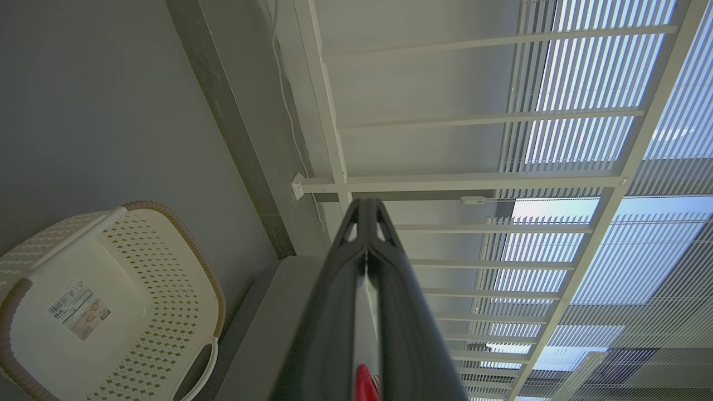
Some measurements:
Prompt: How far away from the viewer does pixel (166, 150) sit?
[A] 33.4 cm [B] 53.8 cm
Response: B

Prompt: Which is farther out, pixel (528, 121) or pixel (551, 376)?
[A] pixel (551, 376) [B] pixel (528, 121)
Response: A

Prompt: How far off is pixel (612, 153) from whoever took this picture?
[A] 123.3 cm [B] 82.2 cm [C] 184.9 cm
Response: B

